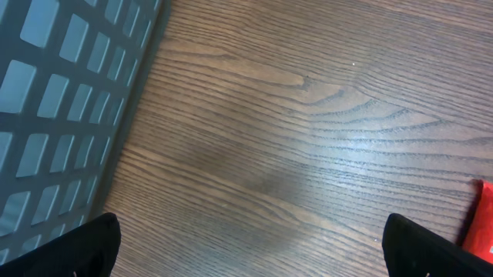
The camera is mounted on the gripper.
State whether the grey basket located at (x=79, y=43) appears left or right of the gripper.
left
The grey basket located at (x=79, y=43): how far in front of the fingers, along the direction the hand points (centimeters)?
9.0 centimeters
